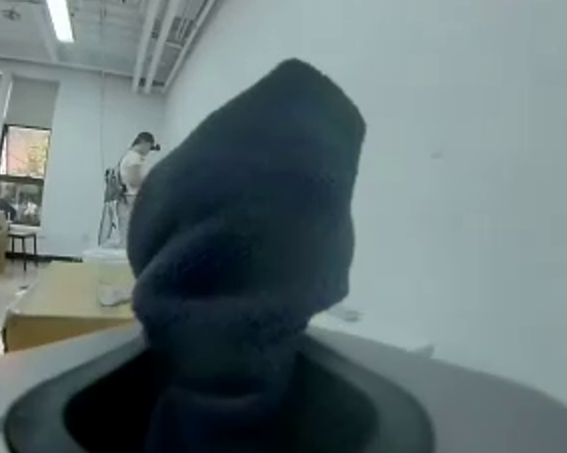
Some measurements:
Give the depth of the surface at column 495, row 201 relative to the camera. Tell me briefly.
The surface at column 495, row 201 sits 49.3 cm from the camera.
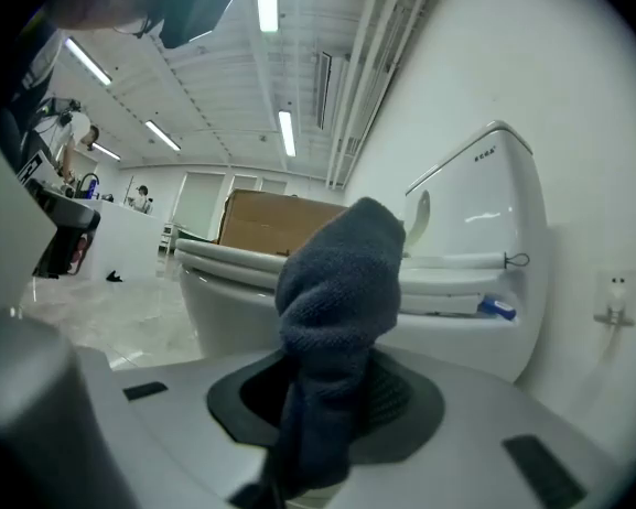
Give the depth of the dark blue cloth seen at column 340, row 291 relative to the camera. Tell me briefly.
The dark blue cloth seen at column 340, row 291 sits 7.5 cm from the camera.
